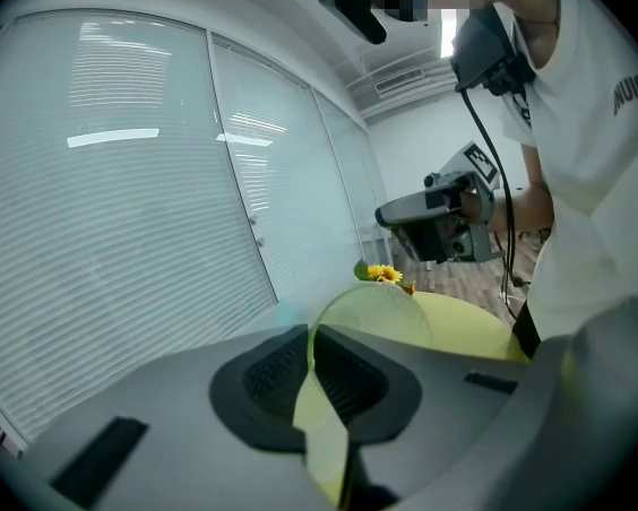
Looking through the camera, the sunflowers seen at 385,275 is about 0.570 m away.
Looking through the camera, the spot at 363,170 is about 1.967 m away.
Looking through the camera, the spot at 359,237 is about 1.565 m away.
Looking through the camera, the spot at 234,325 is about 0.532 m away.
Looking through the camera, the spot at 264,197 is about 0.683 m away.
Looking through the camera, the spot at 356,145 is about 1.899 m away.
The distance separating the sunflowers seen at 385,275 and the spot at 174,167 is roughly 0.761 m.
The spot at 174,167 has a depth from the camera of 0.373 m.
